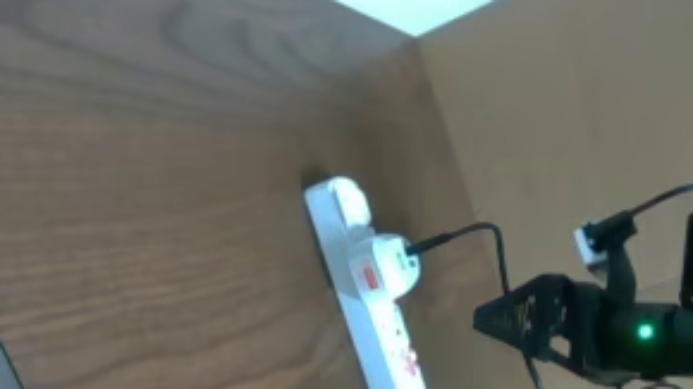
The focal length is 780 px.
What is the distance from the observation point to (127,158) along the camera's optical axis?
469 millimetres

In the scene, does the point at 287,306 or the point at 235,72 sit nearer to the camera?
the point at 287,306

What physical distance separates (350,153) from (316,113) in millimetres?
56

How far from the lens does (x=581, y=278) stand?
96.6 cm

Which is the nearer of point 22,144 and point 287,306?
point 22,144

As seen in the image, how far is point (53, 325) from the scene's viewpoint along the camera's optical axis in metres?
0.379

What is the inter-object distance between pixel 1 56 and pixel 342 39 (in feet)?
1.527

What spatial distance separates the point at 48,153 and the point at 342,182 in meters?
0.267

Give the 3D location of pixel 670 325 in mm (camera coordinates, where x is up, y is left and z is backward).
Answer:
(-96, -236, -543)

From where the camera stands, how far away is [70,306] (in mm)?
392

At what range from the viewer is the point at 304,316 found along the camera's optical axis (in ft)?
1.883

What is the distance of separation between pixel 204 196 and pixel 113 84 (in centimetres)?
9.0

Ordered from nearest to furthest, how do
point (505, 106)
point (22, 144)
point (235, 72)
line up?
point (22, 144) < point (235, 72) < point (505, 106)

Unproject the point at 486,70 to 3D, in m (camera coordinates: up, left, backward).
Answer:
(0.164, -0.187, -1.024)

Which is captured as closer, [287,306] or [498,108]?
[287,306]

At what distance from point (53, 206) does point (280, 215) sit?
214mm

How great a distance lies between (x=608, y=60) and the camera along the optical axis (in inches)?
37.43

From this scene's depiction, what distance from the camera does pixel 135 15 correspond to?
1.733ft

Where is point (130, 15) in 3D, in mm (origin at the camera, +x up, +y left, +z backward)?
(116, 139, -523)

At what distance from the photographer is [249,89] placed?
627mm

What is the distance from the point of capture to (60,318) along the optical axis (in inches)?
15.17

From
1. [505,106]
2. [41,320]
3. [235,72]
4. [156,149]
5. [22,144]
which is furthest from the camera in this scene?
[505,106]

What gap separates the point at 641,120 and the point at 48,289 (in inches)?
29.85
